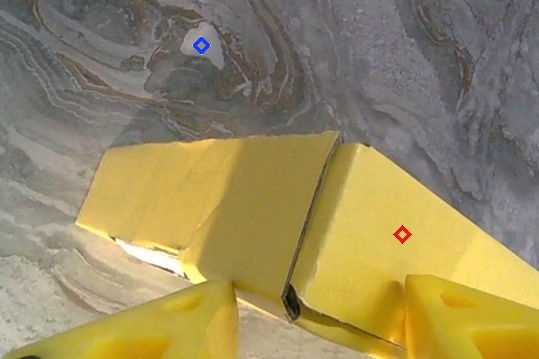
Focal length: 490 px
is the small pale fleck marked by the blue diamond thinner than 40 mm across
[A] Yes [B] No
[A] Yes
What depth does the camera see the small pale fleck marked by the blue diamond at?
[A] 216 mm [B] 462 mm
[A] 216 mm
